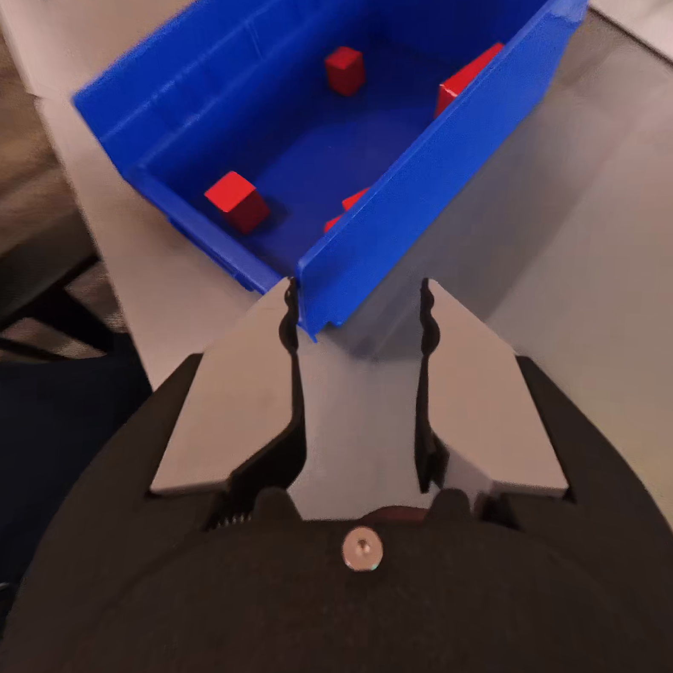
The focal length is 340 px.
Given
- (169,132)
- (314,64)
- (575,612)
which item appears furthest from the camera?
(314,64)

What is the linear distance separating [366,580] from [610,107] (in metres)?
0.36

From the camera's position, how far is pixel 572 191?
0.749 ft

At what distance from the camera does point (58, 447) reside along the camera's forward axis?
0.27 meters

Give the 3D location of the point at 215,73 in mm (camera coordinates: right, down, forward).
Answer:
(-92, -205, 258)

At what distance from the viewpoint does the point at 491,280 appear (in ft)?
0.73

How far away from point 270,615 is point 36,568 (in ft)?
0.12

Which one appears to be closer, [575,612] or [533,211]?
[575,612]

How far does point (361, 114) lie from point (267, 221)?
13.3 cm

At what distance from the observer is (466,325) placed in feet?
0.33

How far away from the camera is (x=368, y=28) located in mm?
316

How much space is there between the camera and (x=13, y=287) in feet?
1.39

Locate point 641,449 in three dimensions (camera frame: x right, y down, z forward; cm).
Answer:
(16.2, 5.8, 17.3)

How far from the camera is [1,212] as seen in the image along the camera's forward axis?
164.6 centimetres

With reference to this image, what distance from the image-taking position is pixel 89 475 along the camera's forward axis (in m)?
0.07

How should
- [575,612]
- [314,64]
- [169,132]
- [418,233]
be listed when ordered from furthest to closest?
[314,64] > [169,132] > [418,233] > [575,612]

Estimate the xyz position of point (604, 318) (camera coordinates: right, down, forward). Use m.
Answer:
(0.165, -0.012, 0.197)

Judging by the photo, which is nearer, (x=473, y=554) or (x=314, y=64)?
(x=473, y=554)

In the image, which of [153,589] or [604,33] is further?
[604,33]

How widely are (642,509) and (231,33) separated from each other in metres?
0.35

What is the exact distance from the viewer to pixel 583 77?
0.26 m

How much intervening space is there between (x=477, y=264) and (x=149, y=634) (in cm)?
23.6

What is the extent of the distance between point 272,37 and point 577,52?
26.3cm
